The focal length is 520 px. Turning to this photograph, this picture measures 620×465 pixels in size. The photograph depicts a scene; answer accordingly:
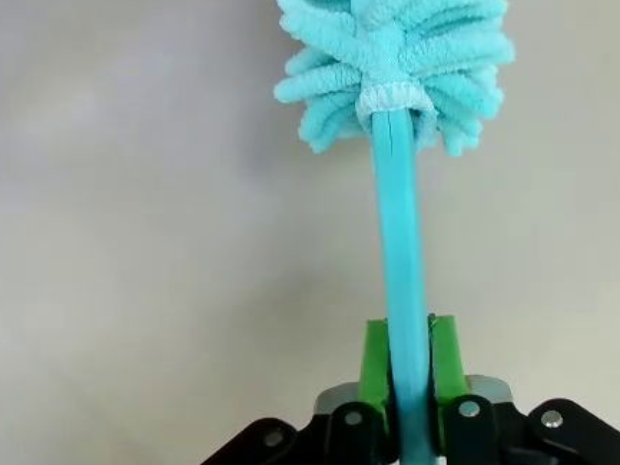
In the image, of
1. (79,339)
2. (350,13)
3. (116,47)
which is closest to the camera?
(350,13)

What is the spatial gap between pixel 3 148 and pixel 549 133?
1.064ft

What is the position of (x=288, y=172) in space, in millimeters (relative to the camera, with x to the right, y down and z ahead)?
(-12, -32, 279)

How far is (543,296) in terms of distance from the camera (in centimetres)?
30.3

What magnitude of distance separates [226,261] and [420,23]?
19.5 centimetres

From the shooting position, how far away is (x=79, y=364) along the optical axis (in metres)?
0.285

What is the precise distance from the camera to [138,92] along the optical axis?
0.266 metres

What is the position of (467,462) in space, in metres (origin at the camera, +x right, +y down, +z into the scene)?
(0.028, 0.043, 0.087)

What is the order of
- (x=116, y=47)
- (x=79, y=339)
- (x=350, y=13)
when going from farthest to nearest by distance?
(x=79, y=339)
(x=116, y=47)
(x=350, y=13)

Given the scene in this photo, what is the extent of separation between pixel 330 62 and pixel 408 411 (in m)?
0.088

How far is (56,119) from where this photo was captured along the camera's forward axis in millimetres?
264

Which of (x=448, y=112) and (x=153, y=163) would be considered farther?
(x=153, y=163)

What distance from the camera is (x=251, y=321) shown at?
29.0cm

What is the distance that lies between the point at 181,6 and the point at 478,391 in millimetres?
244

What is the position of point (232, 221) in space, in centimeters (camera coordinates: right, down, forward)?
(-4.2, -0.6, 28.1)

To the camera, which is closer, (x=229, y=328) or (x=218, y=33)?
(x=218, y=33)

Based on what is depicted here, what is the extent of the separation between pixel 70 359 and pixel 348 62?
0.255 meters

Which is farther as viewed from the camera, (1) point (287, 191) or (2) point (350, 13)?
(1) point (287, 191)

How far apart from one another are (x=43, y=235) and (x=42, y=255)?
1.2cm

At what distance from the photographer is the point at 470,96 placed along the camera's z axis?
4.69 inches

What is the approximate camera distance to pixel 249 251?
28.4 centimetres

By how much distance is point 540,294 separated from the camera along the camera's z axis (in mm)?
303

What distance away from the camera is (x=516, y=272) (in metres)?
0.299
